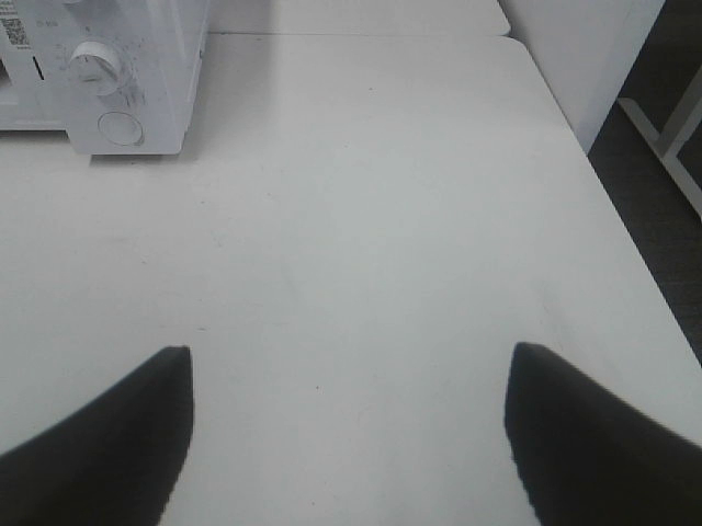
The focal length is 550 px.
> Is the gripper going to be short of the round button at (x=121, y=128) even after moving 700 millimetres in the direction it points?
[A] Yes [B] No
B
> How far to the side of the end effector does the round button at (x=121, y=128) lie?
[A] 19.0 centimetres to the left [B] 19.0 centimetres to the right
A
